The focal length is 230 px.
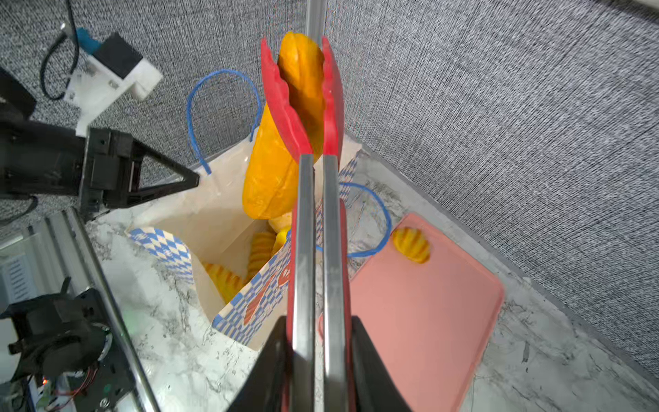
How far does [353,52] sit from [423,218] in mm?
479

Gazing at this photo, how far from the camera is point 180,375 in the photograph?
15.49 inches

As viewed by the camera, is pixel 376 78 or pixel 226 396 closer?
pixel 226 396

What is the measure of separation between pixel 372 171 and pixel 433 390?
493 mm

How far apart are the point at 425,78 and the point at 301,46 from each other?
53.8cm

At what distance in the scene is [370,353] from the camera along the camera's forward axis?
2.82 inches

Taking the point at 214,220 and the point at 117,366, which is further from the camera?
the point at 117,366

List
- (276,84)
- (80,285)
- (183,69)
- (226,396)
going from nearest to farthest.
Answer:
(276,84), (226,396), (80,285), (183,69)

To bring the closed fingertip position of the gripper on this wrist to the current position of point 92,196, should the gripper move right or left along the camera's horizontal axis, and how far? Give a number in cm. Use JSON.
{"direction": "left", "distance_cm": 19.1}

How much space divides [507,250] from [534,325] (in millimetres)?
166

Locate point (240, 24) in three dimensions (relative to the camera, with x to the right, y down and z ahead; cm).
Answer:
(-19.4, -39.9, 56.6)

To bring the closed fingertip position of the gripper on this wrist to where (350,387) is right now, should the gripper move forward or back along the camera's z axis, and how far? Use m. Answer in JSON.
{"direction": "back", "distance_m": 0.020}

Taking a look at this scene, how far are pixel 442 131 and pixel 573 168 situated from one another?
9.84 inches

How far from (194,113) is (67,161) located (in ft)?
1.562

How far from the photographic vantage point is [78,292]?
17.46 inches

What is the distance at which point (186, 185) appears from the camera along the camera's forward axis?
0.269 metres

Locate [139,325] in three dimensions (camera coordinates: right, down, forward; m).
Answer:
(-0.333, 0.221, 0.427)

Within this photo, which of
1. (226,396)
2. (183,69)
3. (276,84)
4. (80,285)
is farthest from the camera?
(183,69)

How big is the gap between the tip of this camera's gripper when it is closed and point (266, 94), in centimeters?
11.5

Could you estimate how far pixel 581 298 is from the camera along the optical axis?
52.6 cm

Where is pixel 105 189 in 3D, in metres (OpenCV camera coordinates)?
(-0.187, -0.007, 0.201)

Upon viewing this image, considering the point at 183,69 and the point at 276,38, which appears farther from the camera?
the point at 276,38

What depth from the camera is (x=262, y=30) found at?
2.008 ft

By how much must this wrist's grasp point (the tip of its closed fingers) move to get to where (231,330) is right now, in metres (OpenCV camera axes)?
(-0.097, 0.087, 0.162)

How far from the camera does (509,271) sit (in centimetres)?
56.5

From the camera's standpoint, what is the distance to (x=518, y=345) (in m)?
0.476

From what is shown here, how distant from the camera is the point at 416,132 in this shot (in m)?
0.640
